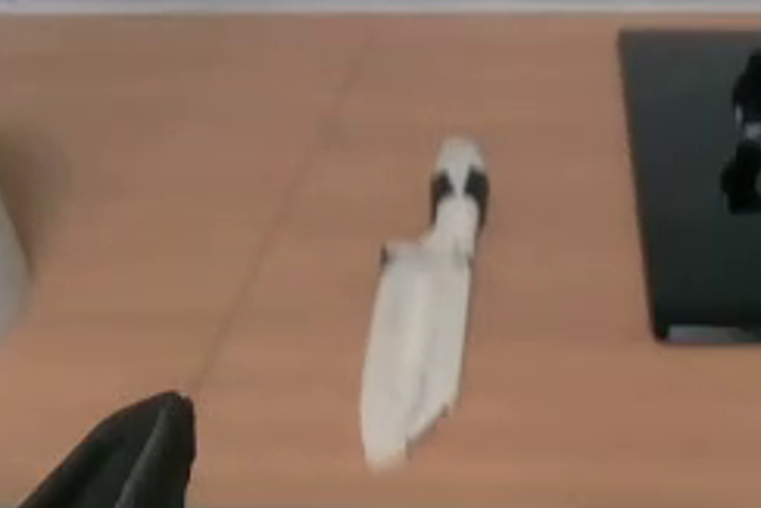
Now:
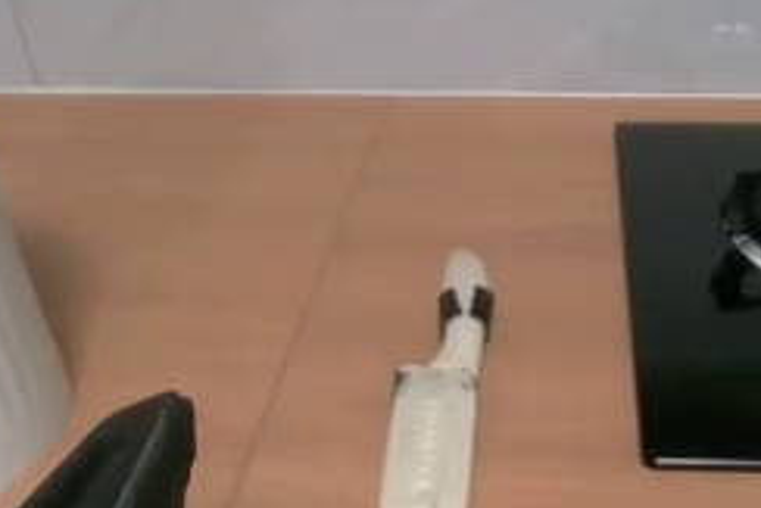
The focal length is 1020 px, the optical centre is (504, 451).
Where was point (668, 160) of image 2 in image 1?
[676, 60]
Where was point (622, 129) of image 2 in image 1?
[625, 34]
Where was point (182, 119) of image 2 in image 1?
[162, 29]
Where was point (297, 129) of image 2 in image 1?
[283, 36]
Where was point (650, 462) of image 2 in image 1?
[660, 336]
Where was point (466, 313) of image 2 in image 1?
[459, 193]
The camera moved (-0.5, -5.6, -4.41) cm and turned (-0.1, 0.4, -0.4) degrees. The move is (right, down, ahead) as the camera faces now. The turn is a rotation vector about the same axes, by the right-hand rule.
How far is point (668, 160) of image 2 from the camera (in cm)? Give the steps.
Match in image 1: (676, 60)
Lens distortion: small
Without the rotation = (676, 60) rotated by (0.1, -0.4, 0.4) degrees = (672, 60)
Disparity in y = 60 − 160 = -100 px
Pixels from centre = 60 − 451 = -391 px
Depth = (focal length × move down − pixels from centre × move ahead) / disparity = (1020 × (-5.6) − (-391) × (-4.41)) / (-100) = (-5712 − 1724.31) / (-100) = -7436.31 / (-100) = 74.4 cm
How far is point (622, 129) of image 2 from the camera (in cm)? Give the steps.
Match in image 1: (625, 34)
Lens distortion: small
Without the rotation = (625, 34) rotated by (0.1, -0.4, 0.4) degrees = (621, 33)
Disparity in y = 33 − 129 = -96 px
Pixels from centre = 33 − 451 = -418 px
Depth = (focal length × move down − pixels from centre × move ahead) / disparity = (1020 × (-5.6) − (-418) × (-4.41)) / (-96) = (-5712 − 1843.38) / (-96) = -7555.38 / (-96) = 78.7 cm
